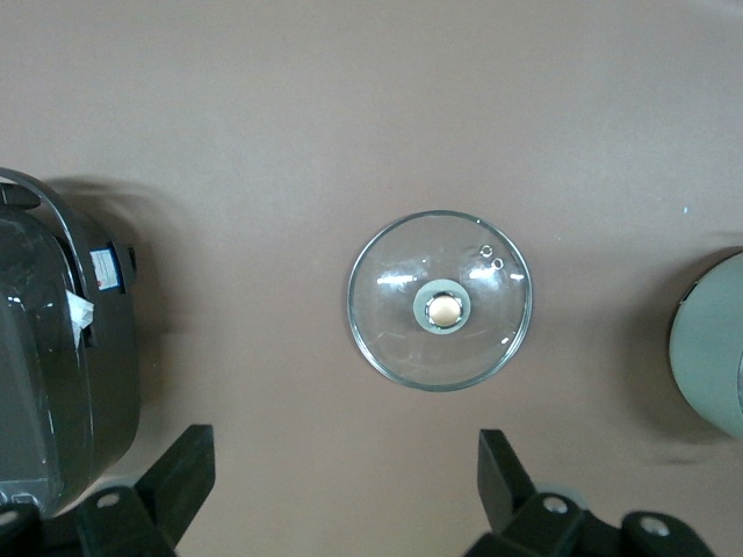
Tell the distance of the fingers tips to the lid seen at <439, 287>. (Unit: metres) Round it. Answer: around 0.40m
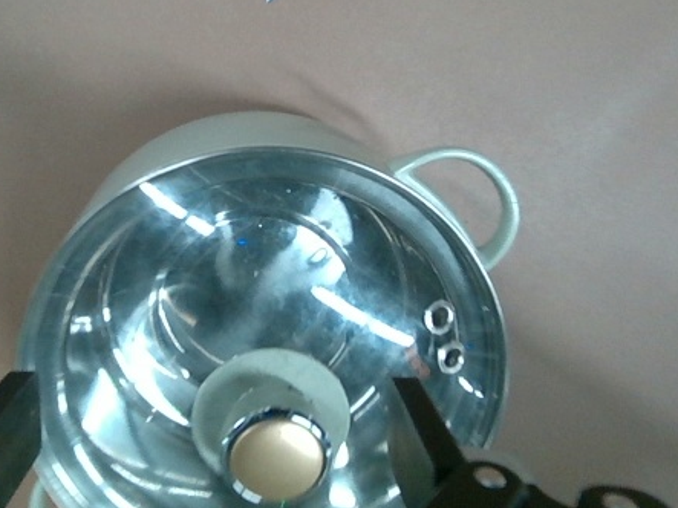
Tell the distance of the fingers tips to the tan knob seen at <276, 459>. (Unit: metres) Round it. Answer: around 0.08m
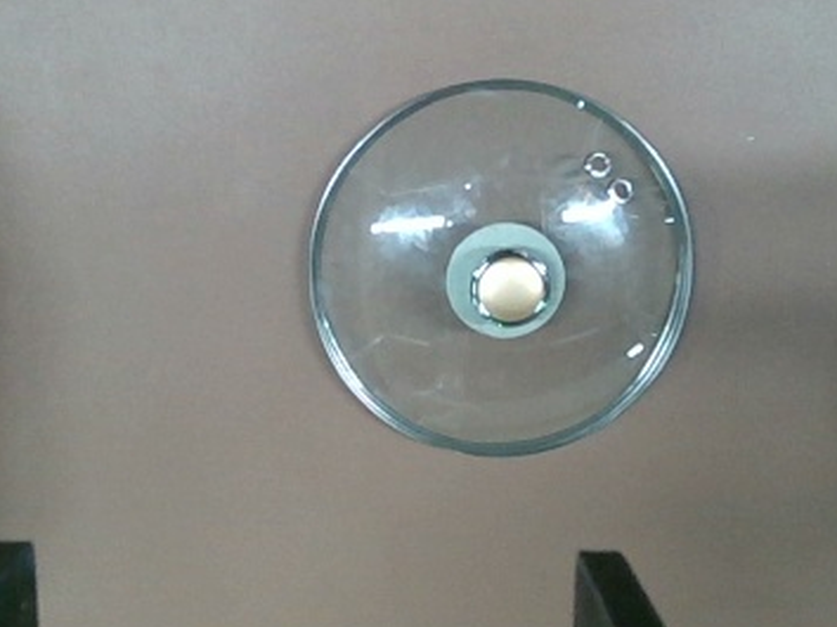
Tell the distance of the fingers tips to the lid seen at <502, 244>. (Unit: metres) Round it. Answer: around 0.39m
